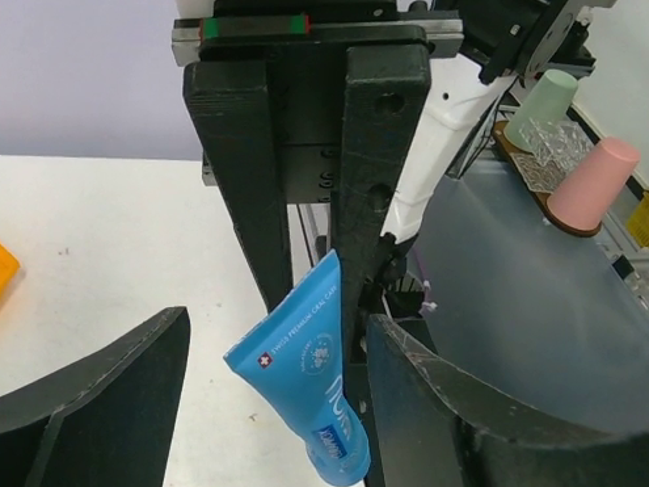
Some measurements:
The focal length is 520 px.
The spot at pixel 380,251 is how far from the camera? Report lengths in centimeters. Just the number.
55.6
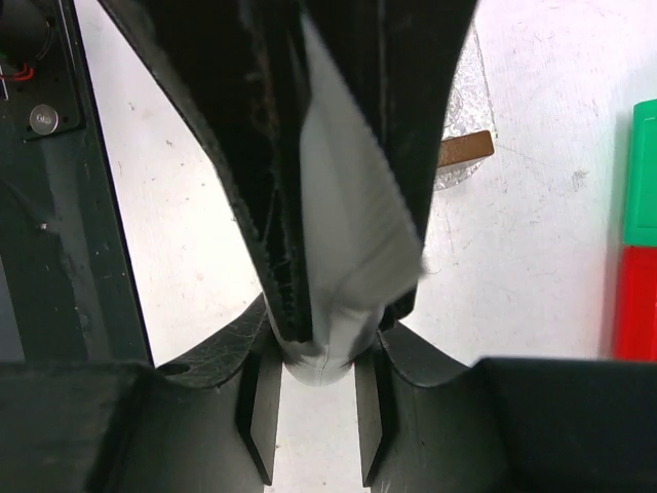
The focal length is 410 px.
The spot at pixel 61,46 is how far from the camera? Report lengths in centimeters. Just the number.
39.5
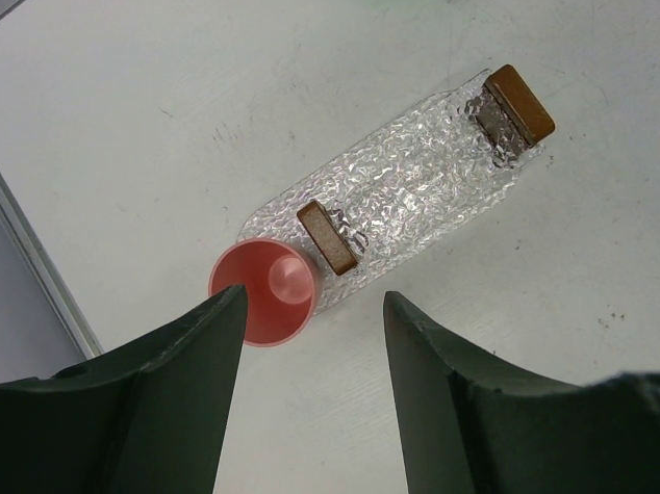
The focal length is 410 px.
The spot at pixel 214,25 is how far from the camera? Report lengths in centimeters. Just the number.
40.1
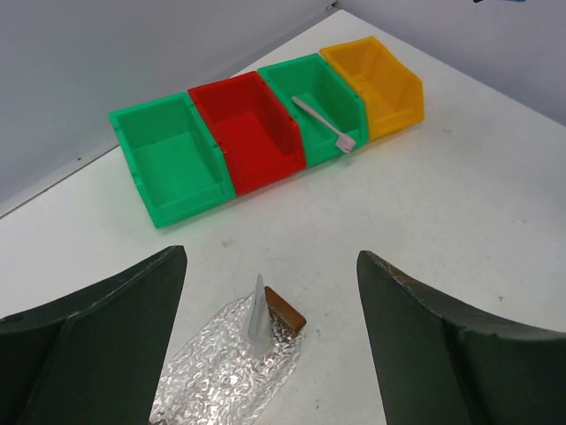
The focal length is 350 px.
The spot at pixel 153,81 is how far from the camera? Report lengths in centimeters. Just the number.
60.1
